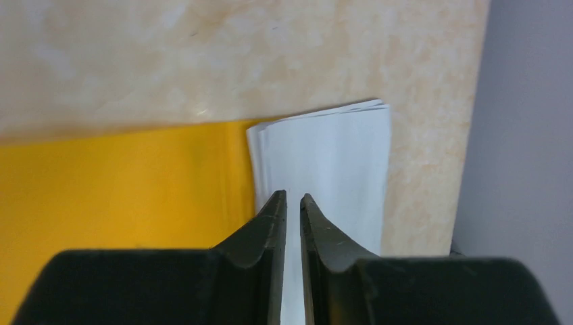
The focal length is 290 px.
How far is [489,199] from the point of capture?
649 mm

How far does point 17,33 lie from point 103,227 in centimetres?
14.0

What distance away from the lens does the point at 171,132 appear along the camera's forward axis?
0.801ft

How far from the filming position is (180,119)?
24.7cm

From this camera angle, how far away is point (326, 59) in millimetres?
329

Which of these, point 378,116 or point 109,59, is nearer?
point 109,59

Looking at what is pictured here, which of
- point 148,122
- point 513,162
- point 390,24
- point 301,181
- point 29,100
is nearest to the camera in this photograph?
point 29,100

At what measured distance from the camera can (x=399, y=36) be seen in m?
0.397

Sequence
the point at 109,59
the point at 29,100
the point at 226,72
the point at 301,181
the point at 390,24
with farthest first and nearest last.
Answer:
the point at 390,24 > the point at 301,181 > the point at 226,72 > the point at 109,59 > the point at 29,100

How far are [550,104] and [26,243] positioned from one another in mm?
765

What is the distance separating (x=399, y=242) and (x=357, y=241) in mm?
127

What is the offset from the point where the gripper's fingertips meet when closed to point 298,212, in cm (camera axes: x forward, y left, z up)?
(19.6, -0.8, -3.9)

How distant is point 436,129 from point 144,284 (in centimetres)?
55.4

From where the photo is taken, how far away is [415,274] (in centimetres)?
3.2

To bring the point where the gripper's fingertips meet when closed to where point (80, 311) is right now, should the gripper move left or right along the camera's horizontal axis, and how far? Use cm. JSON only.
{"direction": "left", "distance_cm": 2.2}

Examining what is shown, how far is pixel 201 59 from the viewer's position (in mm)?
247

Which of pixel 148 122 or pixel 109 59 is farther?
pixel 148 122

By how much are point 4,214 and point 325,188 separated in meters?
0.293

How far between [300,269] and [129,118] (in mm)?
262

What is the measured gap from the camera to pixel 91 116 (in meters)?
0.209

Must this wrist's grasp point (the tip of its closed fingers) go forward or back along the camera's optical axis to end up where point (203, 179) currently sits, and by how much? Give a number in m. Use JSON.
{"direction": "forward", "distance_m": 0.120}

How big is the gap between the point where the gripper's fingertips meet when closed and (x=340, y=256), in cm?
7.7

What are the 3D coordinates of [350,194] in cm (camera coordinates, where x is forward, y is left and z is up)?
(40.2, -8.1, -4.4)

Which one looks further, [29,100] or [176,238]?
[176,238]

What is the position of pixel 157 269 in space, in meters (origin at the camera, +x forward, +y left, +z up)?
(0.032, 0.015, -0.012)

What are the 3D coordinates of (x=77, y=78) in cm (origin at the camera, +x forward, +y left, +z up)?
(19.9, 14.8, 5.8)

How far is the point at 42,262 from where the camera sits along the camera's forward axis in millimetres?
209
